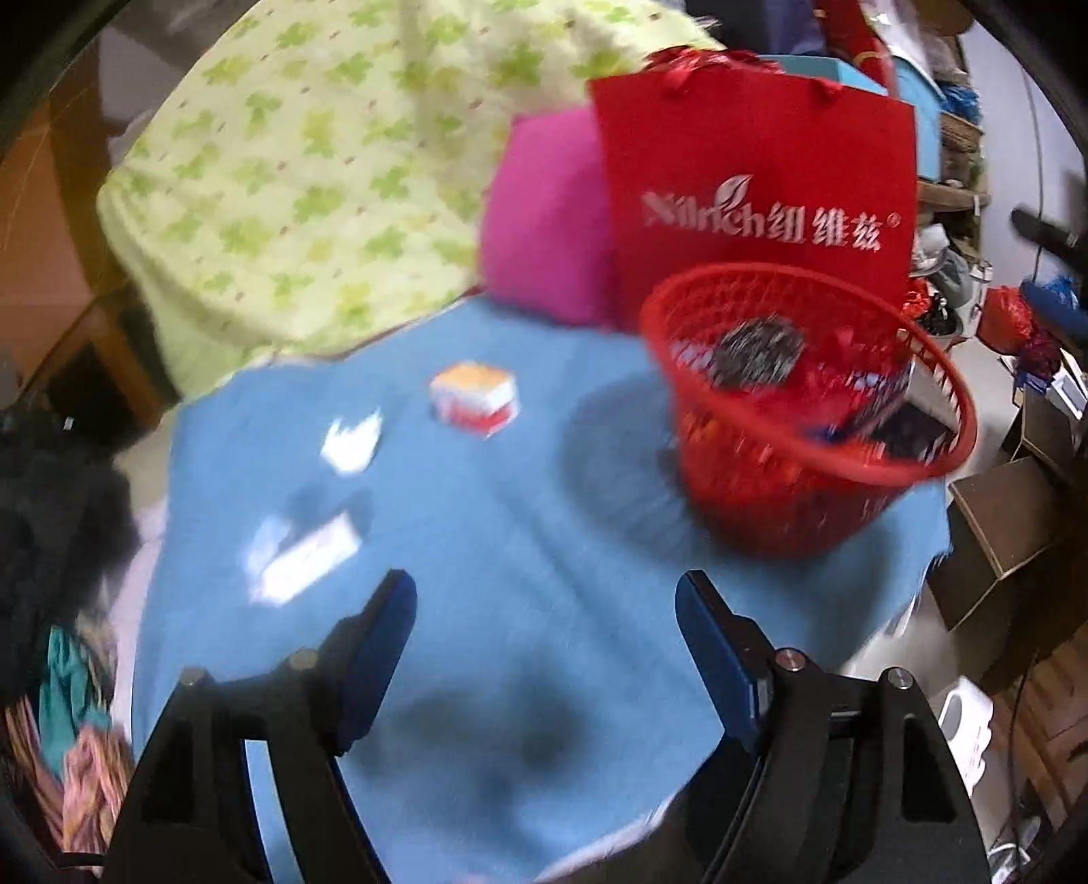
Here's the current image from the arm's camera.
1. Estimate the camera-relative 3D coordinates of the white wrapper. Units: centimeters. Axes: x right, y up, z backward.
(-21.9, -8.6, -32.4)
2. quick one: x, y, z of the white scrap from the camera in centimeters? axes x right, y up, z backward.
(-20.3, 2.6, -41.8)
